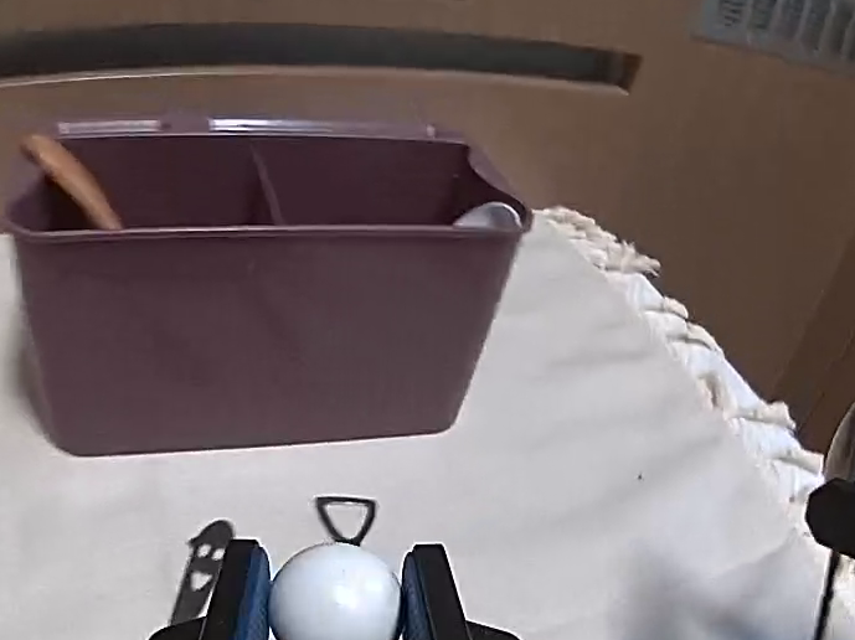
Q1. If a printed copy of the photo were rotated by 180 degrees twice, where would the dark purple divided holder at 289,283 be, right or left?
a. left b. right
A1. a

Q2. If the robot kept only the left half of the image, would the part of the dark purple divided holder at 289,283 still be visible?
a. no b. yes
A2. b

